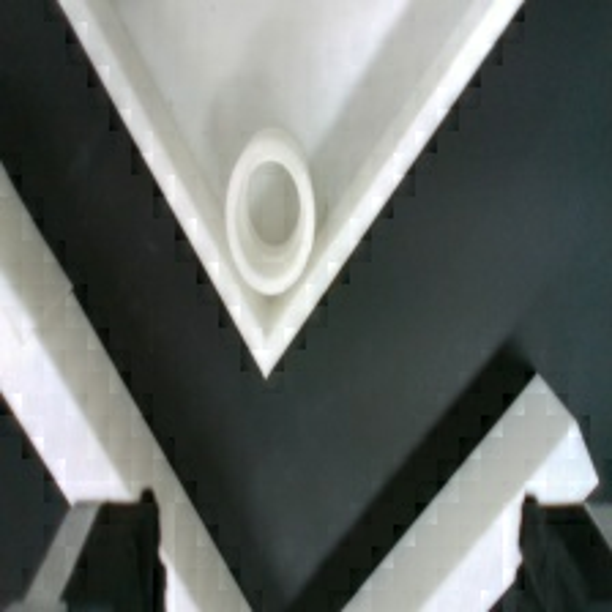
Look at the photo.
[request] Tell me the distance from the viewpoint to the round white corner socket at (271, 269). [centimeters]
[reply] The estimated depth of the round white corner socket at (271, 269) from the camera is 15.5 cm.
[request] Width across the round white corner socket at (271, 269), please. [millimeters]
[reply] A gripper closing on the round white corner socket at (271, 269) needs an opening of about 29 mm.
